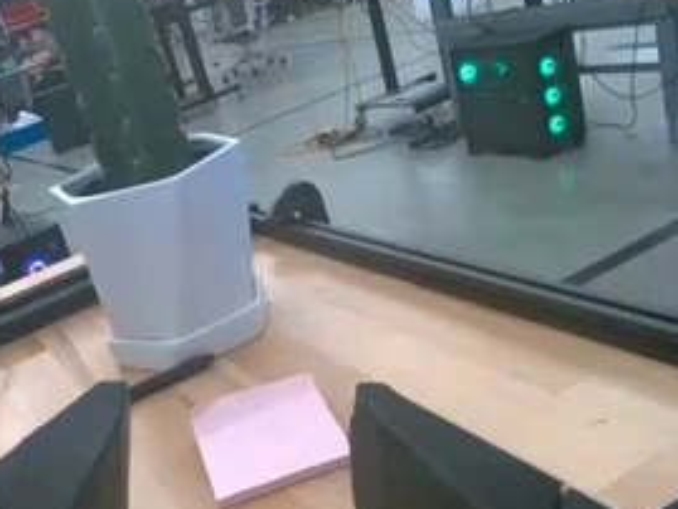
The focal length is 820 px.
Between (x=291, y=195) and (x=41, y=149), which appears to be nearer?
(x=291, y=195)

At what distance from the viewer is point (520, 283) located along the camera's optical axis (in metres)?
0.54

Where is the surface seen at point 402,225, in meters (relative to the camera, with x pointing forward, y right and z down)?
(3.312, 0.226, -0.108)

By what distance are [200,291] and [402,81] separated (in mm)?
4322

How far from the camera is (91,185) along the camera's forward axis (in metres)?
0.58

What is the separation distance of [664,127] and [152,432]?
3.51 meters

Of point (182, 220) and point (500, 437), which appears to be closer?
point (500, 437)

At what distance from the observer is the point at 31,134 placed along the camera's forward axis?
395.7 cm

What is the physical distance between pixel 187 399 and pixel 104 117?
0.663 ft

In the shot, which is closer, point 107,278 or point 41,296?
point 107,278

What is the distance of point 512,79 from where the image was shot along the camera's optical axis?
365.9 centimetres

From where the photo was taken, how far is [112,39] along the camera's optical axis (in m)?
0.54

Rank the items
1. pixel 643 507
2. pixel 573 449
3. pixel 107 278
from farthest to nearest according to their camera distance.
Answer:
pixel 107 278 → pixel 573 449 → pixel 643 507

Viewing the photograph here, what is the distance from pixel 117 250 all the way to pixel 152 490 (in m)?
0.17

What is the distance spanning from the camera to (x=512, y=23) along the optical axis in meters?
3.71

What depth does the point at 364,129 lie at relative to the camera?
4481mm

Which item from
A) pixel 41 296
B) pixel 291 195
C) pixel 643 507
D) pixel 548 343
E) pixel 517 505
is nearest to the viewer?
pixel 517 505

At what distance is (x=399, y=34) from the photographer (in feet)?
16.01

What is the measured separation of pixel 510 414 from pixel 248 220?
0.23m

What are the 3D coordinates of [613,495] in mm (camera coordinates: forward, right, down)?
(359, 110, 99)

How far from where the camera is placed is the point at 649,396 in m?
0.42

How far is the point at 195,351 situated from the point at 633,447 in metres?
0.28

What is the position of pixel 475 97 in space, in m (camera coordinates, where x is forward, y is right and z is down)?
(3.808, 0.566, -0.681)
